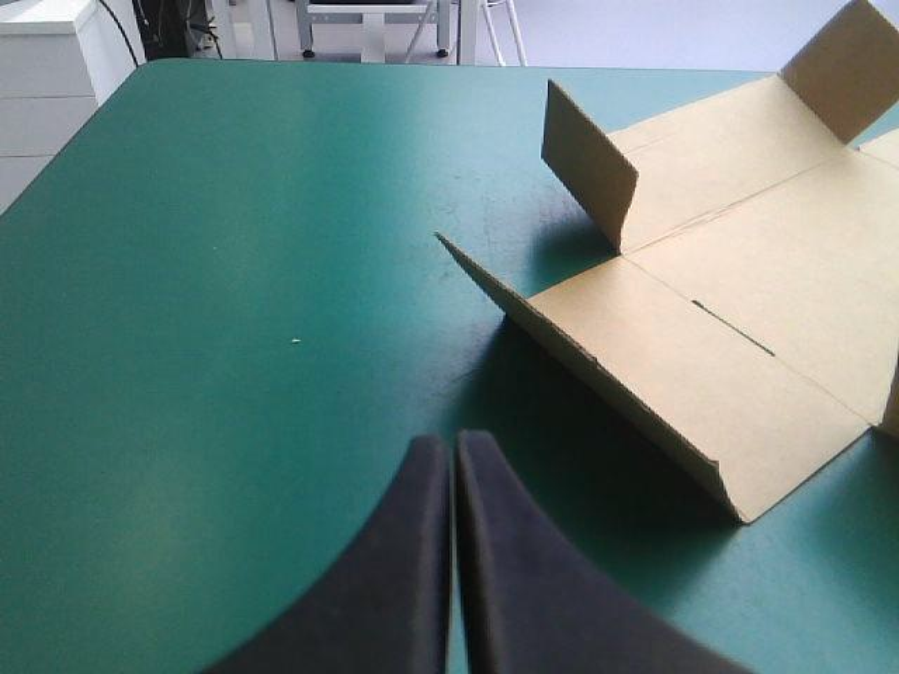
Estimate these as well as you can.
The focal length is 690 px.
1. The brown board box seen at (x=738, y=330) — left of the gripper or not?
no
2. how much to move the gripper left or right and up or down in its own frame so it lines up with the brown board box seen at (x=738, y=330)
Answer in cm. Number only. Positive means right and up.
17.4, -8.9
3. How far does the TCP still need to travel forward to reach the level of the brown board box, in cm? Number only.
27.6
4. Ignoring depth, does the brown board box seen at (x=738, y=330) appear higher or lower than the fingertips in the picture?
higher
